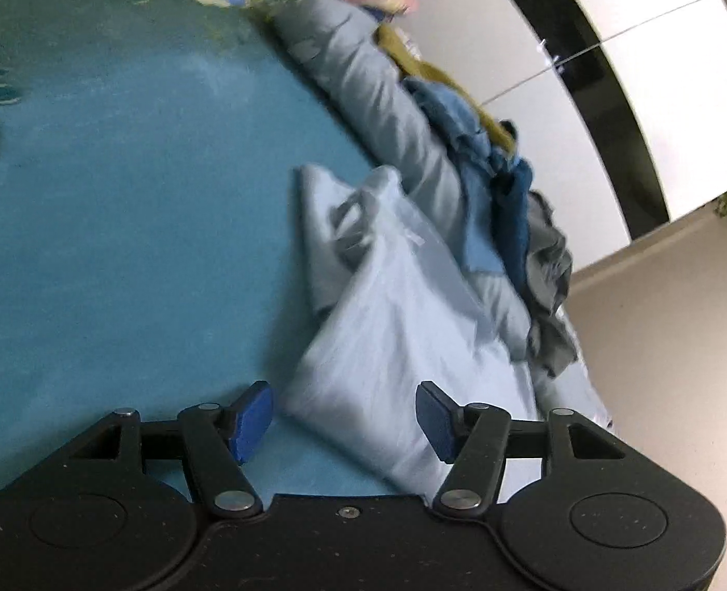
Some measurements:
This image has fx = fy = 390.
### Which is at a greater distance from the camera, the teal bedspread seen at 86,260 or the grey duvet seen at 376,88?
grey duvet

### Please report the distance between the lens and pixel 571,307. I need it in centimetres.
330.3

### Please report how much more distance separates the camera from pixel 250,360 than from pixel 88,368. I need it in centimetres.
6.3

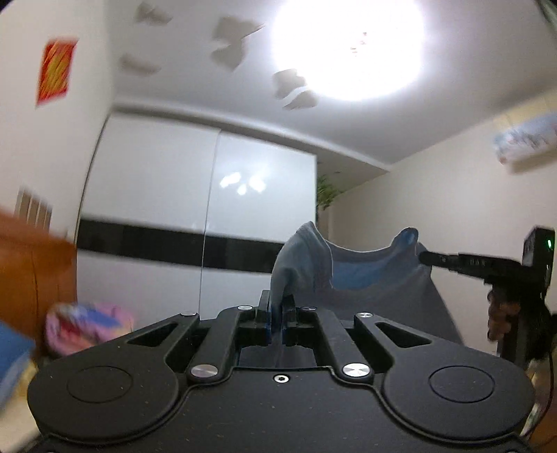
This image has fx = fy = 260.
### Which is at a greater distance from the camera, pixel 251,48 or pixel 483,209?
pixel 483,209

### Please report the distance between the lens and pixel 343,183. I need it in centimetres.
357.8

